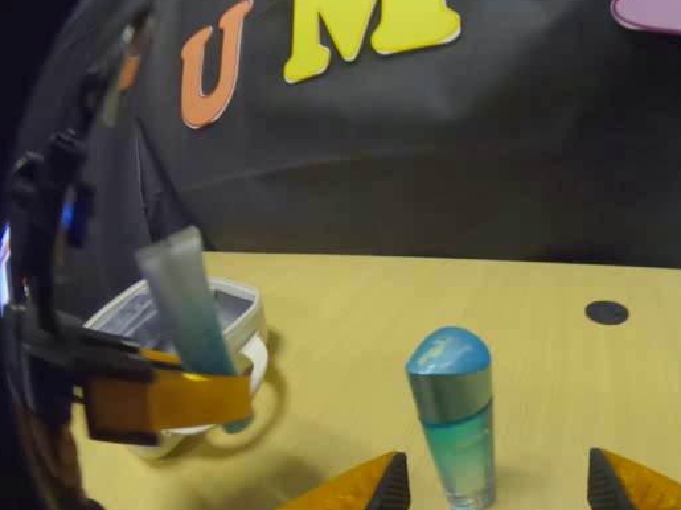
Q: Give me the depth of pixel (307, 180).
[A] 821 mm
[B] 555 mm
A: [A] 821 mm
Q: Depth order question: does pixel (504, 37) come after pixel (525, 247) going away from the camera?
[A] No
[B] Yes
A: [A] No
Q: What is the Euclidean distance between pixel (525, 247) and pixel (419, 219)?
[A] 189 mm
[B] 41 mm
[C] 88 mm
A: [A] 189 mm
